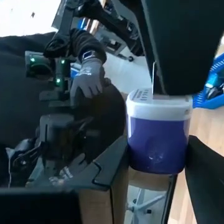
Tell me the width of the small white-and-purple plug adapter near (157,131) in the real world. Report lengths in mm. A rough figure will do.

Approx. 26 millimeters.

